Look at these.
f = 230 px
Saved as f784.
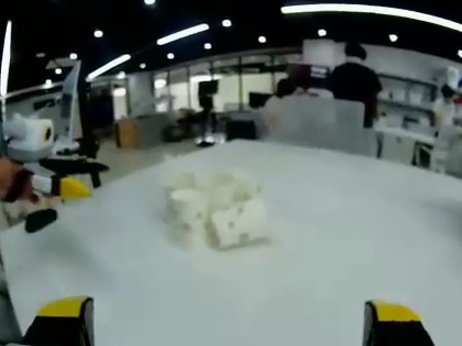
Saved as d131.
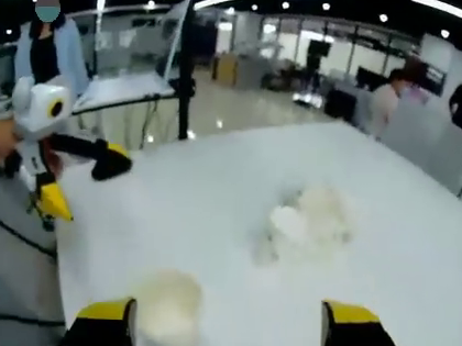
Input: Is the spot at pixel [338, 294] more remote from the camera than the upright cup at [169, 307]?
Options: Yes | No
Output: Yes
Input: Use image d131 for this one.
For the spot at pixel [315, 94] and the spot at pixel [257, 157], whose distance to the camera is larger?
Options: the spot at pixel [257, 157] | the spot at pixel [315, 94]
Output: the spot at pixel [315, 94]
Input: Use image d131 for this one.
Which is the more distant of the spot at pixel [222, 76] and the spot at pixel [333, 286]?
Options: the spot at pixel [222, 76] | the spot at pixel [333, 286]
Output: the spot at pixel [222, 76]
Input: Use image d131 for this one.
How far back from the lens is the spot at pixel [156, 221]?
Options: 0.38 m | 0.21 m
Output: 0.38 m
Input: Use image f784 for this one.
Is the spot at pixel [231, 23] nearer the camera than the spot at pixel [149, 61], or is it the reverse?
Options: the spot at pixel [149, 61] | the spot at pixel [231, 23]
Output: the spot at pixel [231, 23]
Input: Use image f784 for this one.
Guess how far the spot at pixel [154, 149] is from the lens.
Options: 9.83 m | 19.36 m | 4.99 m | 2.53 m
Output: 4.99 m
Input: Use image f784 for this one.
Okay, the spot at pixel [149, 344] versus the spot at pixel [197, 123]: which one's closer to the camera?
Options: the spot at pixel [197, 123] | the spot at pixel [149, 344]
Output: the spot at pixel [149, 344]
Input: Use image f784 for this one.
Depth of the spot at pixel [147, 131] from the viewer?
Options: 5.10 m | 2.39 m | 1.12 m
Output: 5.10 m
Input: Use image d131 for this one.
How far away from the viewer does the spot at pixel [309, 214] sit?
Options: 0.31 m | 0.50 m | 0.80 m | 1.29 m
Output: 0.31 m
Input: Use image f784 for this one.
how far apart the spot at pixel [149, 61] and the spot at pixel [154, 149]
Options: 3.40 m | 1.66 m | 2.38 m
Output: 2.38 m
